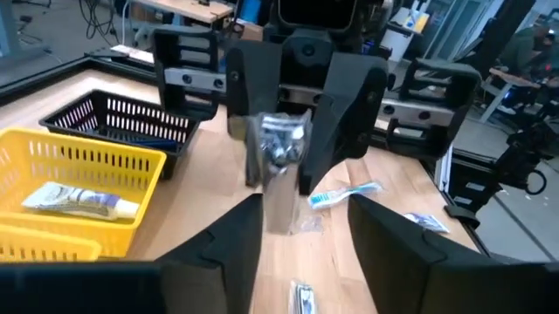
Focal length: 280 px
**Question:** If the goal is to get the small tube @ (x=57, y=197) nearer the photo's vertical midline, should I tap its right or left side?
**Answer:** left

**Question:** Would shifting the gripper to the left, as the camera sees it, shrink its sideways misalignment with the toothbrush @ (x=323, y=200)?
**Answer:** no

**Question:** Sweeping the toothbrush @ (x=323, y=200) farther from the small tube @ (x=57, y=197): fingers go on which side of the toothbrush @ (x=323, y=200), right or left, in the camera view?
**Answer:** left

